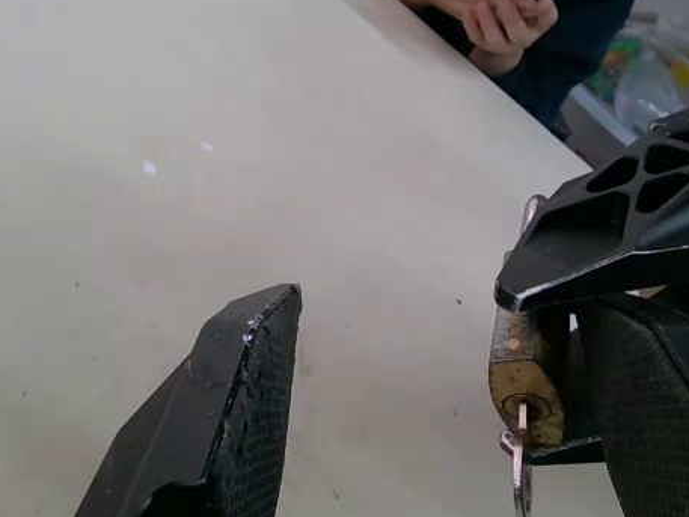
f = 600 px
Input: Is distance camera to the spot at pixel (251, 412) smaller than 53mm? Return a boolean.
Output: False
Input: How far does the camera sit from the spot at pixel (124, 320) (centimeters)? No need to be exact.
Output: 17cm from the camera.
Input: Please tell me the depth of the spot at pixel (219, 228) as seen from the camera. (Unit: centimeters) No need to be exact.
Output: Roughly 22cm.
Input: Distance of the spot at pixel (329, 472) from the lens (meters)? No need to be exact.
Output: Approximately 0.17m.
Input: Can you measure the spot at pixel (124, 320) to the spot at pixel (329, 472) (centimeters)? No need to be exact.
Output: About 7cm.
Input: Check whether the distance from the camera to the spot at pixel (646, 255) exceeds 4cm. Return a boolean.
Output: True
